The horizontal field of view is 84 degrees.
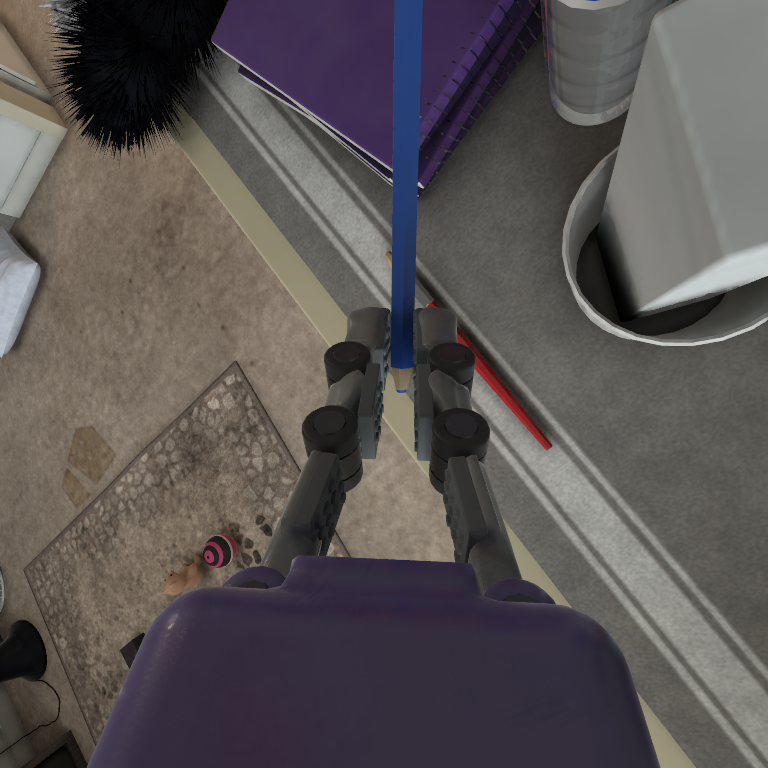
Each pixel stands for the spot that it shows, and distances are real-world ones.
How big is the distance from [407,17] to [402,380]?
0.099 metres

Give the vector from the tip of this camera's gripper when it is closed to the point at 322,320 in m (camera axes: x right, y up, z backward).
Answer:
(-0.059, 0.047, -0.241)

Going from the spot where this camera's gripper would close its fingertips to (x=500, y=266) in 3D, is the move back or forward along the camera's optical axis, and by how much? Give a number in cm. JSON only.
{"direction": "forward", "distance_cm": 17.9}

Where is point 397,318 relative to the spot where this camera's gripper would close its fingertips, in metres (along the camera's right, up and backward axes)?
(-0.001, 0.012, -0.005)

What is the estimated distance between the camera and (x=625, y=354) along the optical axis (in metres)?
0.282

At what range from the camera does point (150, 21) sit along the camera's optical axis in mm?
348

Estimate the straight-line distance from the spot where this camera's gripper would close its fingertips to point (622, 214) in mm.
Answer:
128

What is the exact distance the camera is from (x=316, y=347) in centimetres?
134.6

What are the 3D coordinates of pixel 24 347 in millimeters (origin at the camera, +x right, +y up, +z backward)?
(-1646, 167, -1952)

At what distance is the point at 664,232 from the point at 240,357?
1456 millimetres

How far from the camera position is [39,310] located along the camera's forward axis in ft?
6.203

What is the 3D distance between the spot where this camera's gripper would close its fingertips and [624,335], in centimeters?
13.6

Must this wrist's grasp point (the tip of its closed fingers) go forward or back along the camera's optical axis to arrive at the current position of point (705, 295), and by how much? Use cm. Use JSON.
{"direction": "forward", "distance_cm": 7.9}

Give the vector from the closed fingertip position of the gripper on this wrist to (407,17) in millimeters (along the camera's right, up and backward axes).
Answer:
(1, 87, 19)

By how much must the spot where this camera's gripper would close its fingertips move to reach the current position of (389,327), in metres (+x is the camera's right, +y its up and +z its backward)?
(-0.003, 0.009, -0.003)

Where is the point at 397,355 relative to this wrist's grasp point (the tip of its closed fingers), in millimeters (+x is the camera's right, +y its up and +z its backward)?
(-1, 0, -8)

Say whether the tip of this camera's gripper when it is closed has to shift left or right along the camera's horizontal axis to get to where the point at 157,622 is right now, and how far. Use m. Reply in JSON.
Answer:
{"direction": "left", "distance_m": 0.035}

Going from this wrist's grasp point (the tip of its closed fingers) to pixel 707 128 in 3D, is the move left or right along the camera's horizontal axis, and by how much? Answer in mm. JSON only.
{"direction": "right", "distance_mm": 66}

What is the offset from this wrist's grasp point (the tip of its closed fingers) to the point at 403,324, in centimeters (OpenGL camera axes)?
(0.1, 1.0, -0.5)
